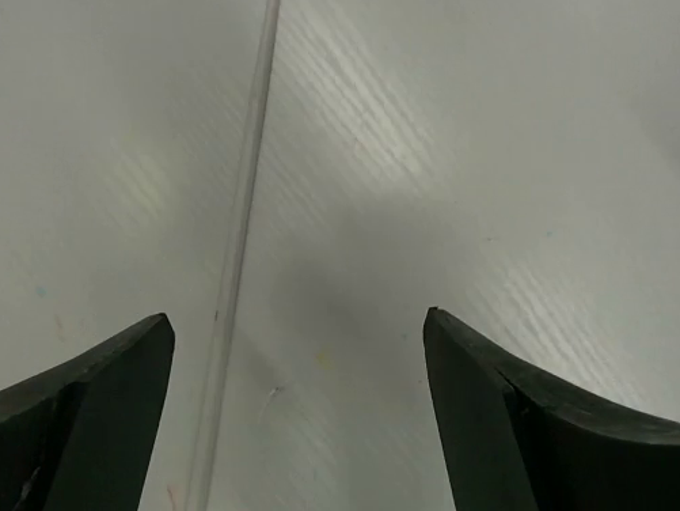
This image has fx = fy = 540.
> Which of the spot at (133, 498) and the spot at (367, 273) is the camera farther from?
the spot at (367, 273)
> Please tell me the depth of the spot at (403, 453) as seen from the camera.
205 mm
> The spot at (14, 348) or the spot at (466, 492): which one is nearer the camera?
the spot at (466, 492)
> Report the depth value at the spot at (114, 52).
200 mm
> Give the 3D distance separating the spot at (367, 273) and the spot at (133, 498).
111 mm
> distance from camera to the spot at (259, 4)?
194 mm
